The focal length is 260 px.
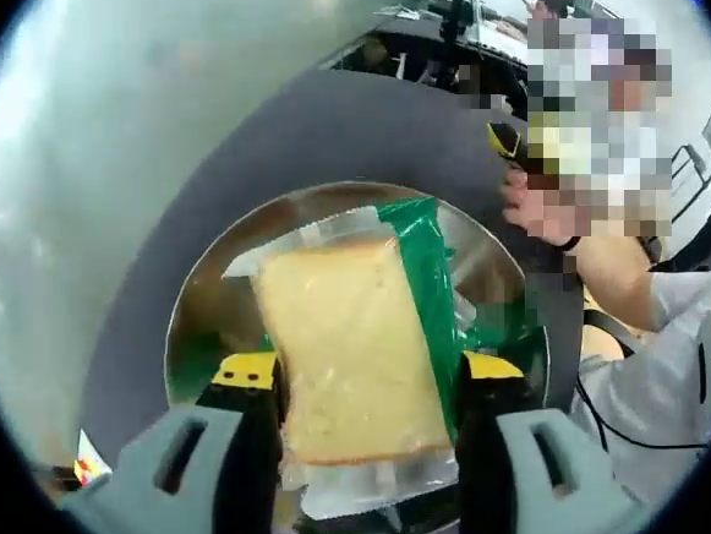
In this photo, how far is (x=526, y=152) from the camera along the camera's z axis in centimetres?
19.9

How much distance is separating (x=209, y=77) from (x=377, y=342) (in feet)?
1.672

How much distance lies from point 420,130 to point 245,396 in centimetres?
51.4

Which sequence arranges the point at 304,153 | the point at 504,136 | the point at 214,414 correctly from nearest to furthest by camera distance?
1. the point at 214,414
2. the point at 504,136
3. the point at 304,153

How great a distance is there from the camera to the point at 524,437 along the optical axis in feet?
0.153

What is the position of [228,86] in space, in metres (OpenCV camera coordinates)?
(-0.254, -0.347, 0.369)

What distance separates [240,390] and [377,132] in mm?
483

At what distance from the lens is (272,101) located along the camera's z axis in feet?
1.677

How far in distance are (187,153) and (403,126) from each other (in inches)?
16.47

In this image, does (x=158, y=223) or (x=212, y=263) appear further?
(x=158, y=223)

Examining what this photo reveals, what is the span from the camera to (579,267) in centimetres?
28.5

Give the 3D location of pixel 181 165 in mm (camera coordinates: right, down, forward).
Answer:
(-317, -176, 365)

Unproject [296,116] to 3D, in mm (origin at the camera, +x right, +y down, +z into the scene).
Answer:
(-132, -327, 491)

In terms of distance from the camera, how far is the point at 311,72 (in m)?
0.589

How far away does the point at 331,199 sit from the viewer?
8.11 inches

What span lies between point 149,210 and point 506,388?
0.501 metres

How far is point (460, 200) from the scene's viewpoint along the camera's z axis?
36.3 cm

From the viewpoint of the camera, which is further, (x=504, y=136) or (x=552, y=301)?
(x=552, y=301)

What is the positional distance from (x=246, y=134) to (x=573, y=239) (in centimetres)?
63.4

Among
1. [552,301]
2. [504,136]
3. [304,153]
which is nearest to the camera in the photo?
[504,136]

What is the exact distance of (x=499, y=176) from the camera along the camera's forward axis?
38.4cm

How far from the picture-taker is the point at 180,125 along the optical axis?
1.049ft
